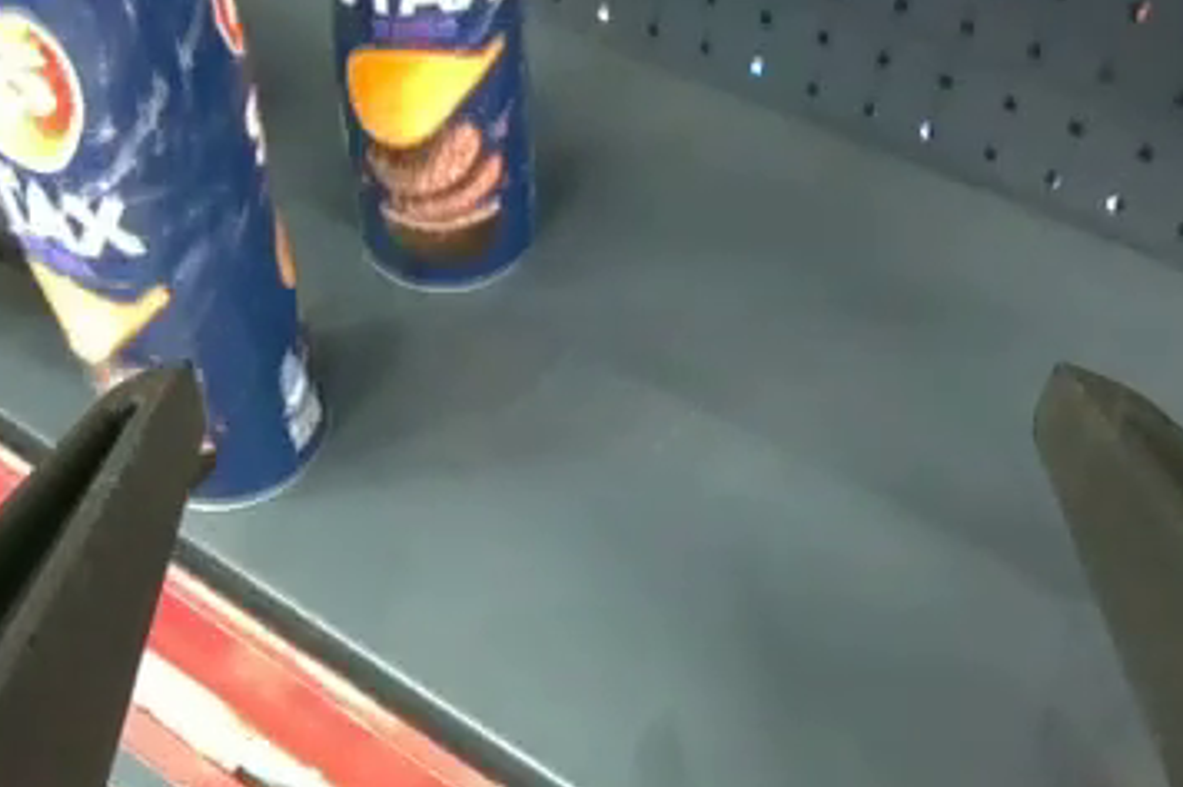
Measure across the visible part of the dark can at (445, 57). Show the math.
Real size ≈ 5.4 cm
Endpoints: (340, 66), (522, 51)
Size in the image = √((522 − 340)² + (66 − 51)²) = 183 px
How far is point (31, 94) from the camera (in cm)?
21.6
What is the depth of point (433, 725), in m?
0.300
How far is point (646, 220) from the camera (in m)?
0.413
